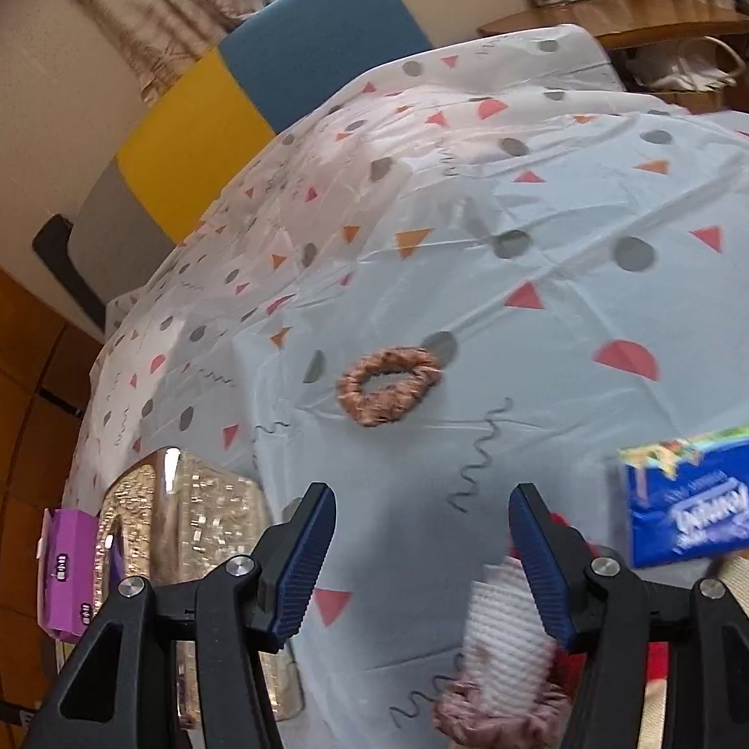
Q: Suppose the picture is shown in a mirror. Does the blue tissue pack then appear on the left? Format: JSON
A: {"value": "yes"}
Q: Compared with the right side of the image, does the left side show less or more of the blue tissue pack? Format: JSON
A: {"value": "less"}
Q: To get the white ribbed cloth at (506, 646) out of the picture by the shortest sideways route, do I slide it right or left? Format: JSON
A: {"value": "right"}
Q: With view-space z negative in front of the camera, would the brown scrunchie or the blue tissue pack have a z of greater magnitude? Answer the brown scrunchie or the blue tissue pack. Format: JSON
A: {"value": "the brown scrunchie"}
Q: Which has less clearance from the photo's top edge, the blue tissue pack or the brown scrunchie? Format: JSON
A: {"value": "the brown scrunchie"}
